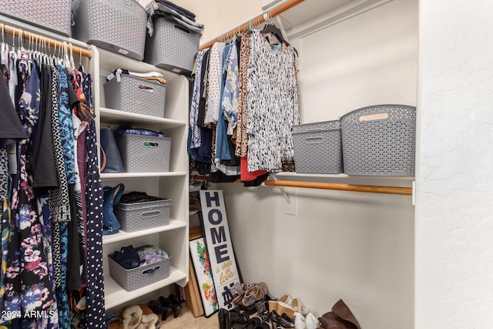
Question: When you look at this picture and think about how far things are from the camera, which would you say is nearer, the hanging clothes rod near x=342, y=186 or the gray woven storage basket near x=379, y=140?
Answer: the gray woven storage basket

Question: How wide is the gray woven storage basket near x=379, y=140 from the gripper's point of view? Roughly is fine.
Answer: ~1 foot

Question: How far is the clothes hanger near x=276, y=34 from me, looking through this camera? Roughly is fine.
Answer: ~6 feet

